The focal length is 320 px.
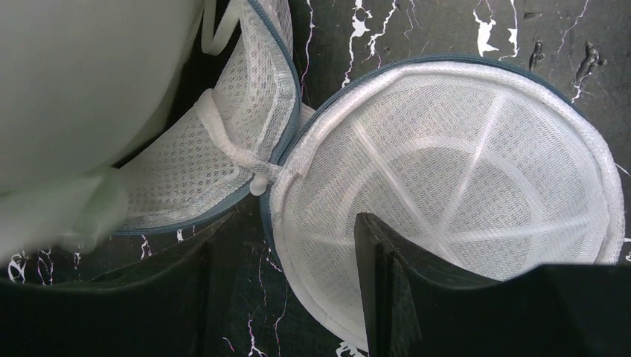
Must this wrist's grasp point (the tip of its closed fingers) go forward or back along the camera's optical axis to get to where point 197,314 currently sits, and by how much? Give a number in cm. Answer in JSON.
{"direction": "back", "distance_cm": 6.4}

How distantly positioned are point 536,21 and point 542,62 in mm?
20

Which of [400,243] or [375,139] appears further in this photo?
[375,139]

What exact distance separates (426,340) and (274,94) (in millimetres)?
109

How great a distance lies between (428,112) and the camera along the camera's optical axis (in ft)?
0.48

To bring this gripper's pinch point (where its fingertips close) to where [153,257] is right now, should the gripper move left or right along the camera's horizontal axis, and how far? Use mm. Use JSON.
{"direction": "left", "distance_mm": 37}

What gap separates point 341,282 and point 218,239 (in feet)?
0.28

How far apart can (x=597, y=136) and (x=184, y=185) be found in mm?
184

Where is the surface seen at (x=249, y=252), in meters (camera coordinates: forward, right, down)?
(0.220, -0.045, 0.048)

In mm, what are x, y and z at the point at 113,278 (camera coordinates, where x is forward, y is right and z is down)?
(73, -46, 22)

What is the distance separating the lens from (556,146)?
0.453 ft

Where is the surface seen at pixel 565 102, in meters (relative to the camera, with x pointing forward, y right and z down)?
(0.137, 0.107, -0.034)

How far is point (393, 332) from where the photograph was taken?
83 millimetres

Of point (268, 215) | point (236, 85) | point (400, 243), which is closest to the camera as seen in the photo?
point (400, 243)

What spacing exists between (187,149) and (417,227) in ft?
0.38

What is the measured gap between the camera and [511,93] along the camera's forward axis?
13.9cm

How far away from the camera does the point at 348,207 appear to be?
16.1 cm

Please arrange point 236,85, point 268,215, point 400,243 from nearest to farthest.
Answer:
point 400,243 < point 236,85 < point 268,215

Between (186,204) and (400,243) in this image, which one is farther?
(186,204)

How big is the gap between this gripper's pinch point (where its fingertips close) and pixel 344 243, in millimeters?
32

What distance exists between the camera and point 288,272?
0.17 m

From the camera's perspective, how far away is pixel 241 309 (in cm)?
22.6

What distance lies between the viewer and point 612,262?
14.0 cm

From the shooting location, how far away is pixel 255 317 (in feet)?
0.73

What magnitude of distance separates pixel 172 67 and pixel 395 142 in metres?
0.11

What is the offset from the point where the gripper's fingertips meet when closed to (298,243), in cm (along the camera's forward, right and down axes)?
(1.8, -0.1, 1.5)

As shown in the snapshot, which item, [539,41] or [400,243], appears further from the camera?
[539,41]
